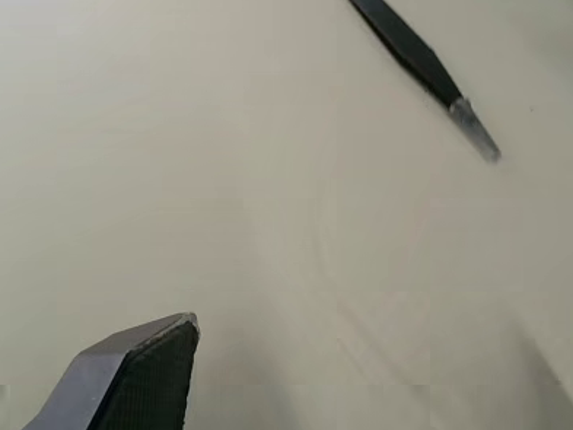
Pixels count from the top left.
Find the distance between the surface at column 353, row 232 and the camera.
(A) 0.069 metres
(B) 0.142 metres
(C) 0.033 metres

B

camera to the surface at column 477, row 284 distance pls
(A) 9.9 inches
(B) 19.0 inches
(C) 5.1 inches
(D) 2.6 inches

C

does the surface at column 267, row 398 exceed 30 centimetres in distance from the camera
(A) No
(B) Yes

A

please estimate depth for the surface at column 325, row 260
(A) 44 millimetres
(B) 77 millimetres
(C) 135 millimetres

C

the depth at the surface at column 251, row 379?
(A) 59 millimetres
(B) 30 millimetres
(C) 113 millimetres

C

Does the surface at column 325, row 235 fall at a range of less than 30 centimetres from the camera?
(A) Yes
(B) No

A

